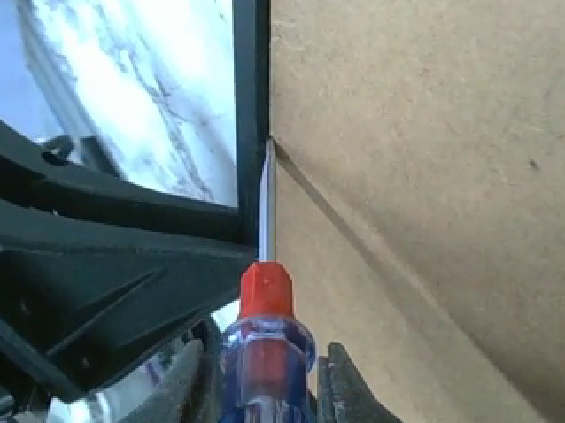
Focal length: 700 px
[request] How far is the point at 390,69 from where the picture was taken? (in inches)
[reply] I'd estimate 6.0 in.
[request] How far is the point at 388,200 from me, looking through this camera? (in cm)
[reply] Roughly 16.6 cm from the viewpoint.
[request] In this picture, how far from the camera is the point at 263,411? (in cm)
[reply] 11.4 cm or so.
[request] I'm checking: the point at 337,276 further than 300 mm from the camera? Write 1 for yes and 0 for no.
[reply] 0
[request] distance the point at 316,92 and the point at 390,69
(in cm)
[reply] Somewhere around 3.5 cm.
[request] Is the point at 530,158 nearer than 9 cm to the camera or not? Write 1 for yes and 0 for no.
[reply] 0
